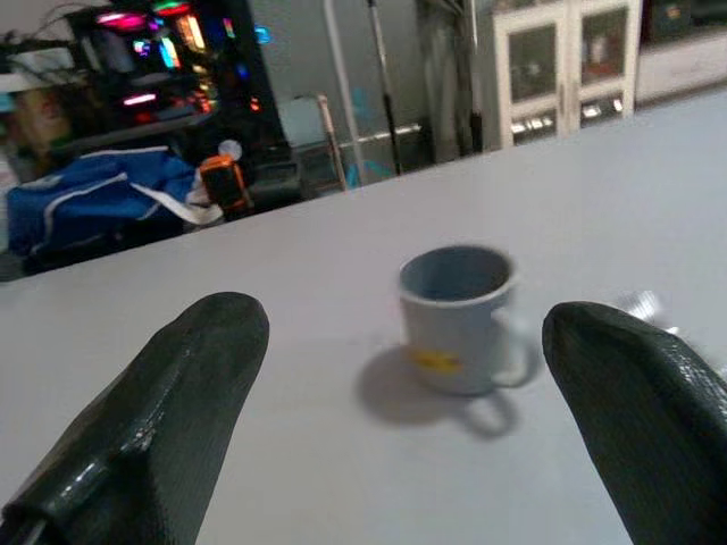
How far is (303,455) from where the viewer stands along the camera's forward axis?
0.297 meters

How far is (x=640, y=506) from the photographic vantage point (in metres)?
0.072

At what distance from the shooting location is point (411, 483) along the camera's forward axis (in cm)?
26.5

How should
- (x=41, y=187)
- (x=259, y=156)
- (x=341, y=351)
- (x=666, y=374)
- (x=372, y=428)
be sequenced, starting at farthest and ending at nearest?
(x=259, y=156), (x=41, y=187), (x=341, y=351), (x=372, y=428), (x=666, y=374)

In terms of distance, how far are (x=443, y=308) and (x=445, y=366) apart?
4.8cm

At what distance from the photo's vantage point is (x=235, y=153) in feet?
3.293

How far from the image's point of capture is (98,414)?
60 mm

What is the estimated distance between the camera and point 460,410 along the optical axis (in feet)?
0.998

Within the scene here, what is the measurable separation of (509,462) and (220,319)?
23.4cm

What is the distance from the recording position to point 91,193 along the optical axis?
0.742 m

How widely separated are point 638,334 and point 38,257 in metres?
0.966

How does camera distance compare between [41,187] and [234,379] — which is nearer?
[234,379]

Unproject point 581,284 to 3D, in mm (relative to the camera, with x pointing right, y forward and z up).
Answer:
(184, 398, -9)

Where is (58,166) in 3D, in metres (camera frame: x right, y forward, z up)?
(-0.705, 1.050, 0.246)

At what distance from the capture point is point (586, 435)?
8.8 cm

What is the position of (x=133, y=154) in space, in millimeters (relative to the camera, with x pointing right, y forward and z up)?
(-410, 809, 209)

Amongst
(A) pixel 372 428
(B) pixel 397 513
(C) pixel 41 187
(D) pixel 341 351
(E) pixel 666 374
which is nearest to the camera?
(E) pixel 666 374

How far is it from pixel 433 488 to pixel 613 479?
19.9 centimetres

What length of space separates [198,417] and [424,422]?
0.250 metres

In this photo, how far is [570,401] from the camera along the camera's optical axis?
0.307 ft

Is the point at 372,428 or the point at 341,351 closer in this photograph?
the point at 372,428

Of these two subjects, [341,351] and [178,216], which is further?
[178,216]

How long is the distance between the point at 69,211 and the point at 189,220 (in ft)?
0.593
